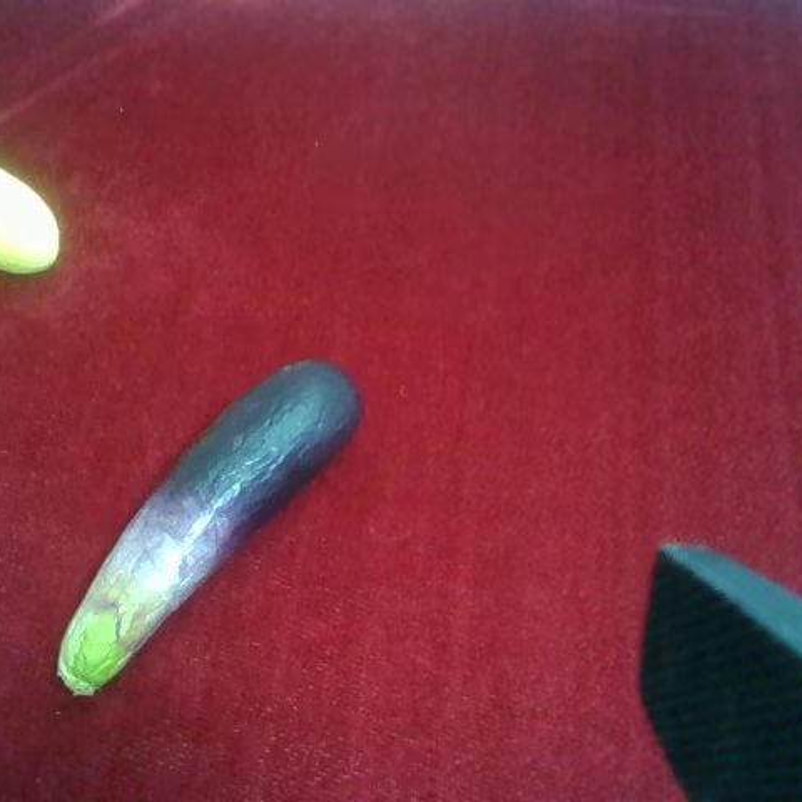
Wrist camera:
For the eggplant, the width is 3.5 centimeters.
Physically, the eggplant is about 14.6 centimeters in length.
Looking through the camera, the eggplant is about 36.3 centimeters away.
